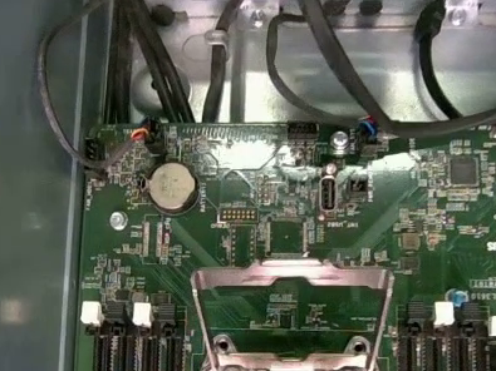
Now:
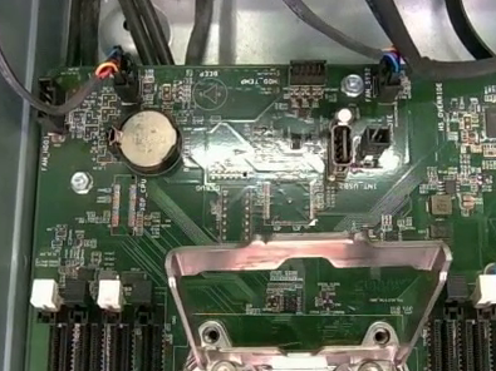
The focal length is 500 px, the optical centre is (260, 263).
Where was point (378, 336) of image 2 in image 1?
[357, 348]
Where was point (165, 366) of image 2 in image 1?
[184, 370]
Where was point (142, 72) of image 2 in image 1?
[167, 128]
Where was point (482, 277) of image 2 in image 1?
[437, 303]
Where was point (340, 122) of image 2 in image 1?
[327, 175]
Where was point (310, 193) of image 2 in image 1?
[303, 230]
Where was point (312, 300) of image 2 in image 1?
[303, 318]
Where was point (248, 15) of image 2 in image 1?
[255, 76]
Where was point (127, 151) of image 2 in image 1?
[155, 195]
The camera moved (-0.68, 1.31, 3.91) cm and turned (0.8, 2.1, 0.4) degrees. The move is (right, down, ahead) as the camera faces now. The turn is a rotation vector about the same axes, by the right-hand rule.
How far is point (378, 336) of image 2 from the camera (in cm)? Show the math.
Same point in image 1: (357, 348)
Lens distortion: small
Without the rotation = (357, 348) rotated by (-0.8, -2.1, -0.4) degrees = (339, 354)
Parallax in x = 339 − 378 = -39 px
Pixels from centre = 339 − 260 = 79 px
Depth = (focal length × move right − pixels from centre × move ahead) / parallax = (500 × (-0.68) − 79 × 3.91) / (-39) = (-340 − 308.89) / (-39) = -648.89 / (-39) = 16.6 cm
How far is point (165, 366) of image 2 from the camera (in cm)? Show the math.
Same point in image 1: (184, 370)
Lens distortion: small
Without the rotation = (184, 370) rotated by (-0.8, -2.1, -0.4) degrees = (166, 379)
Parallax in y = 379 − 366 = 13 px
Pixels from centre = 379 − 263 = 116 px
Depth = (focal length × move down − pixels from centre × move ahead) / parallax = (500 × 1.31 − 116 × 3.91) / 13 = (655 − 453.56) / 13 = 201.44 / 13 = 15.5 cm
